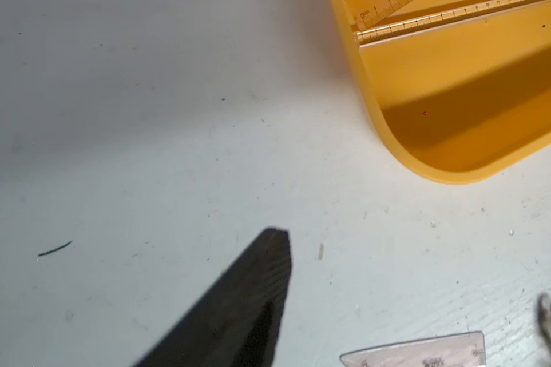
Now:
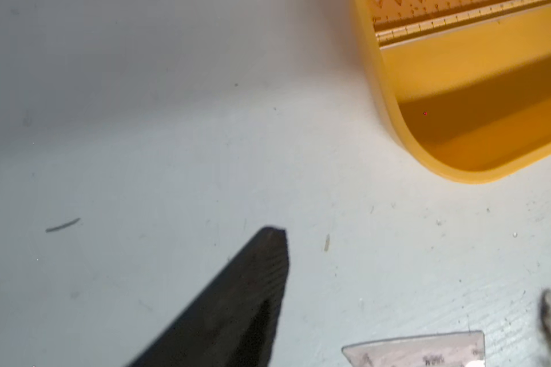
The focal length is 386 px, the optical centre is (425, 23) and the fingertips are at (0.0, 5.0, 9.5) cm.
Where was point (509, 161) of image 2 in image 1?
[499, 158]
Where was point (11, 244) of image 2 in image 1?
[3, 271]
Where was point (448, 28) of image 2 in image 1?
[433, 27]
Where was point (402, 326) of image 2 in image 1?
[400, 331]
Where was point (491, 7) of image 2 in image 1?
[476, 6]
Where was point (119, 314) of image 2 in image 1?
[113, 333]
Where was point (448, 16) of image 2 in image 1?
[432, 15]
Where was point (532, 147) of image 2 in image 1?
[523, 143]
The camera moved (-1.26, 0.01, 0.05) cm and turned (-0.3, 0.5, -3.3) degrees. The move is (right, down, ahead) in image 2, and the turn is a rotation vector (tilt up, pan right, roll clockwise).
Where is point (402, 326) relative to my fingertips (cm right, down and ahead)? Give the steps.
Match in image 1: (400, 331)
Lens distortion: small, but non-square pixels can throw off triangulation
Estimated depth ≈ 22.5 cm
Right of the camera ≈ -1.4 cm
Down from the camera ≈ 16.6 cm
Offset = (right, down, depth) - fingertips = (-1.4, 16.6, 22.5) - (0.0, 5.0, 9.5) = (-1.4, 11.6, 13.0) cm
Is that point where the fingertips would close? no
